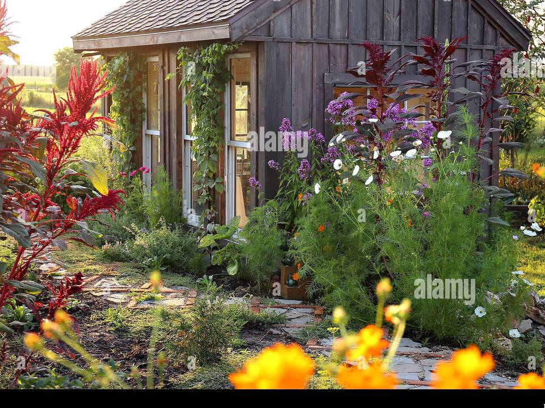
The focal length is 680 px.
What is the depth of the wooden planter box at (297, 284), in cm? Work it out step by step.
Edges: (293, 265), (293, 299)
True size ≈ 32.3 cm
Apparent size = 299 - 265 = 34 px
Distance from the camera = focal length × true size / apparent size = 680 × 32.3 / 34 = 646.0 cm
